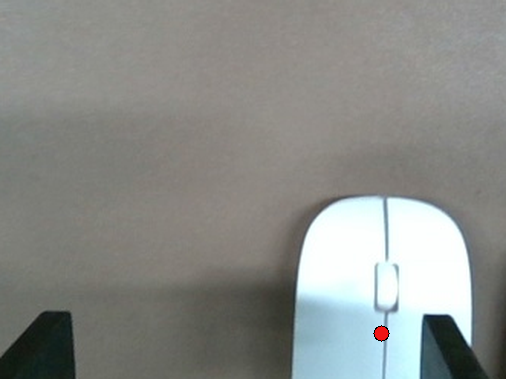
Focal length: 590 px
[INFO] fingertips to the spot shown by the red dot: 0.043 meters
